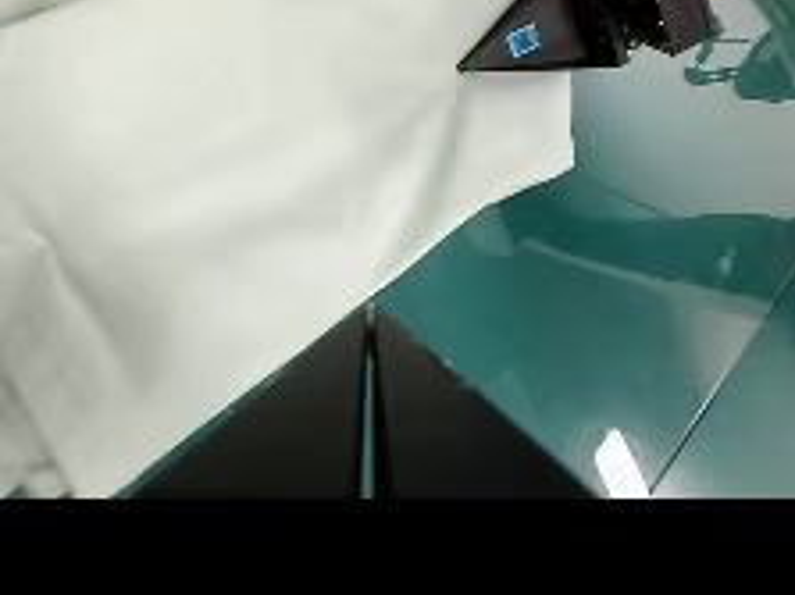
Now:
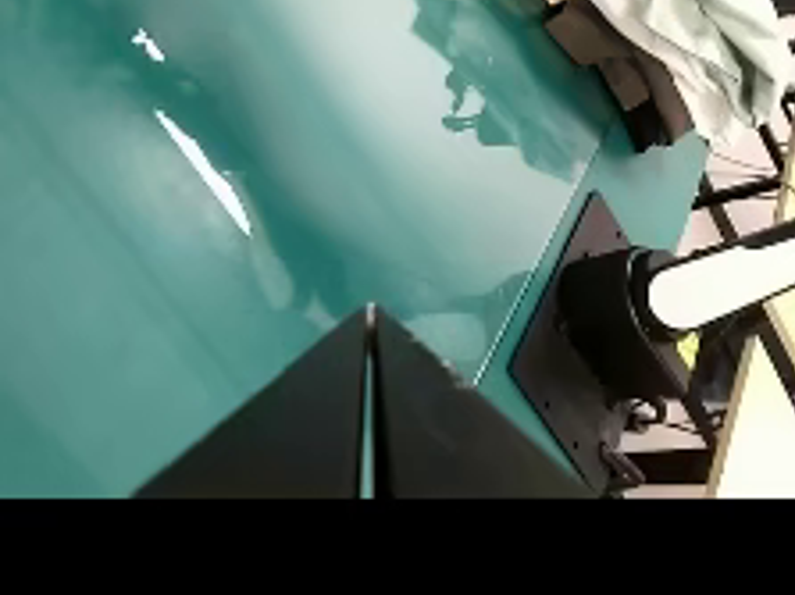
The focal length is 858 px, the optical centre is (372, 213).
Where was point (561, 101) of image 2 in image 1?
out of view
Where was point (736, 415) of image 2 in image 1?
out of view
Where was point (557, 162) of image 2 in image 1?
out of view
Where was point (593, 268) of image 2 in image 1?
out of view
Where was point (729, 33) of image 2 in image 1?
out of view
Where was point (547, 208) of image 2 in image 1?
out of view
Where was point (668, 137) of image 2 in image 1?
out of view
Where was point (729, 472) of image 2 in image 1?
out of view
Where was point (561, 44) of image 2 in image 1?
out of view
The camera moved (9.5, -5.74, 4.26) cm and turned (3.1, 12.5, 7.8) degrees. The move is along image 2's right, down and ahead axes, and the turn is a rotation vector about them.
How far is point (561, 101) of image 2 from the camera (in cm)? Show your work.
Same point in image 1: out of view, so can't triangulate
Depth ≈ 94.4 cm
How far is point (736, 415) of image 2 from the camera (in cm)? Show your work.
Same point in image 1: out of view, so can't triangulate
Depth ≈ 104.9 cm
